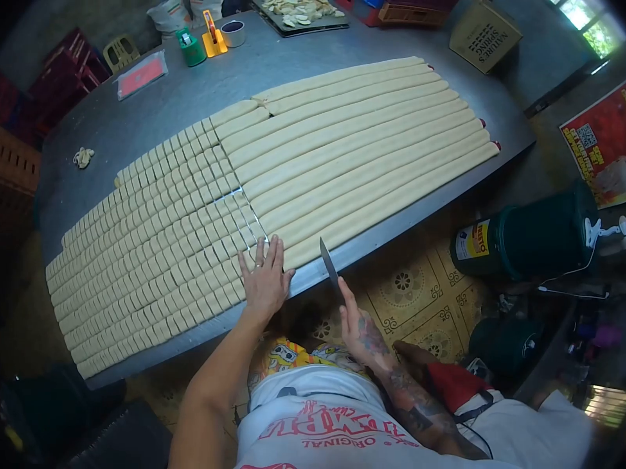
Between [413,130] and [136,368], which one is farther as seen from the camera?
[413,130]

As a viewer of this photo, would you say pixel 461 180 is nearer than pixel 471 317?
Yes

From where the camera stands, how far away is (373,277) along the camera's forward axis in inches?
55.46

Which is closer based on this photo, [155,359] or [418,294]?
[155,359]

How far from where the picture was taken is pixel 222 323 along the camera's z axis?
1.789 ft

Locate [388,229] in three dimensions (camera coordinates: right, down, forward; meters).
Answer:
(0.207, -0.013, 0.637)

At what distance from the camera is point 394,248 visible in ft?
4.69

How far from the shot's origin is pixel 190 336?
0.53 meters

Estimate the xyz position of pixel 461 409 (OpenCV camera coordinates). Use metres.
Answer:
(0.457, 0.540, 0.485)

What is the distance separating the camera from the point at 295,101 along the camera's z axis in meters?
0.65

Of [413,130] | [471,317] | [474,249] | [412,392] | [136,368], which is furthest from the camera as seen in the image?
[471,317]

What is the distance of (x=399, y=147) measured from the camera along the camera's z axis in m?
0.66

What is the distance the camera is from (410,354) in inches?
42.34

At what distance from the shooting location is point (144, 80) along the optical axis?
611 mm

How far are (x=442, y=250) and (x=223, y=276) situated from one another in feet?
4.64

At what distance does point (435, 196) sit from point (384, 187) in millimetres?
179

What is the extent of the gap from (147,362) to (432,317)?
1.54 metres

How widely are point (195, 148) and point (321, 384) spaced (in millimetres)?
665

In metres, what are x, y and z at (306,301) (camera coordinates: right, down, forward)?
(-0.033, 0.366, 1.280)

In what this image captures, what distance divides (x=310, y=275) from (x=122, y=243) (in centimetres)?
53.7

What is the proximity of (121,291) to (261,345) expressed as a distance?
1.434ft

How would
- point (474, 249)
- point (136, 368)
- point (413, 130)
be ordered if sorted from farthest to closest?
point (474, 249) → point (413, 130) → point (136, 368)

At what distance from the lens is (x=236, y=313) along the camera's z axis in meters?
0.56
